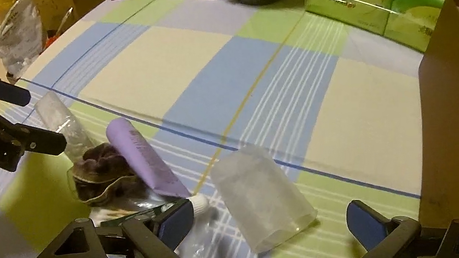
Find the depth of the frosted plastic cover seen at [263, 199]. Use cm. No need to be exact. Number only.
=> 19
how wide the frosted plastic cover seen at [263, 199] is? Use cm. No need to be exact. Number only.
=> 5
